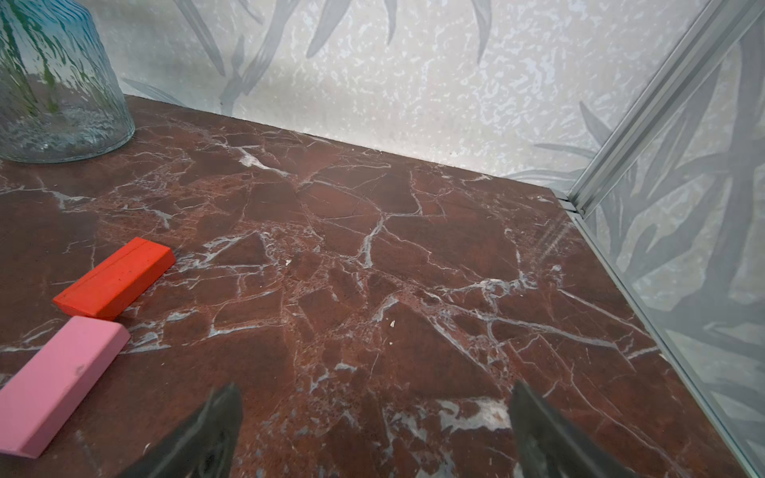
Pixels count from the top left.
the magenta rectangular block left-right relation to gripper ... left
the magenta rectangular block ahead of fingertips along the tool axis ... 0.029m
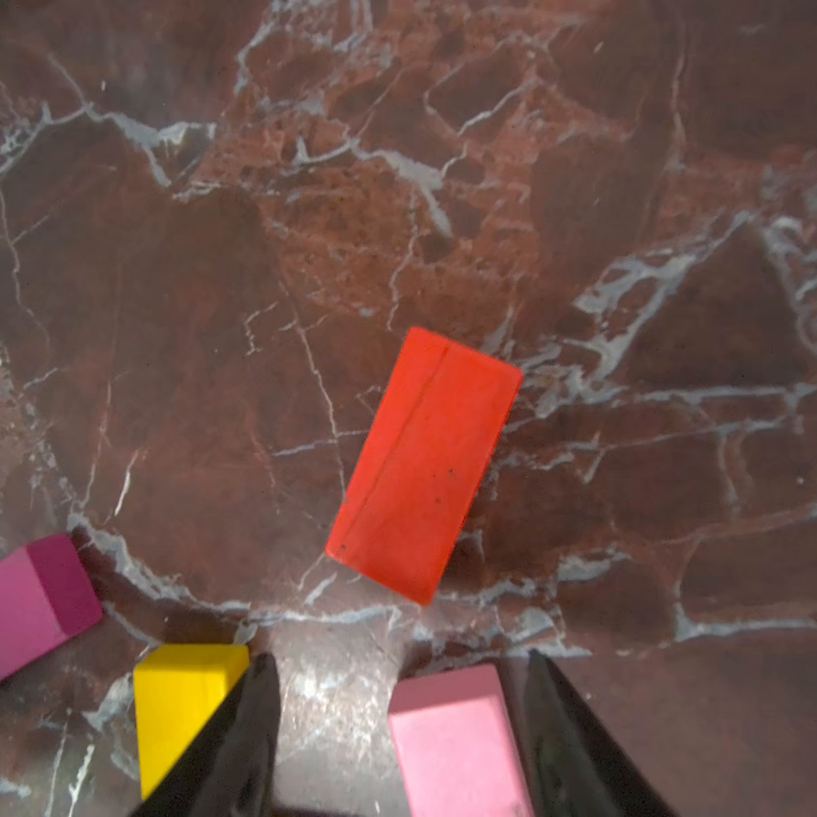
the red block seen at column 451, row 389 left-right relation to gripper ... right
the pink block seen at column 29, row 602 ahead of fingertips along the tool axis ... 0.033m
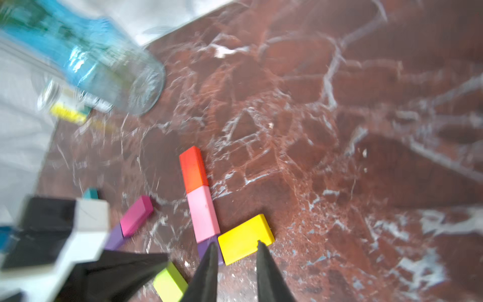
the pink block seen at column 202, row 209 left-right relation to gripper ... left
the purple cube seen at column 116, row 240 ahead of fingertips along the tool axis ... 0.126m
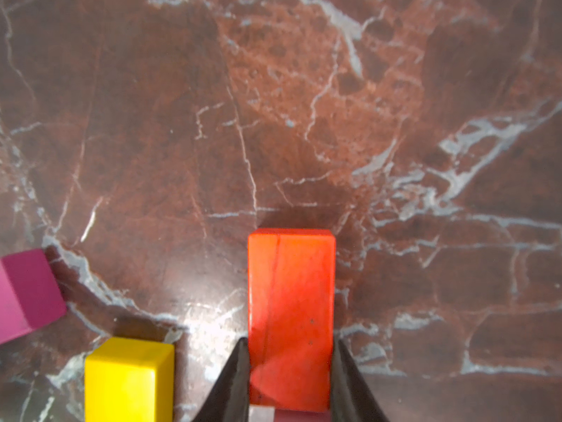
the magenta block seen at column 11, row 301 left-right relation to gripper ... left
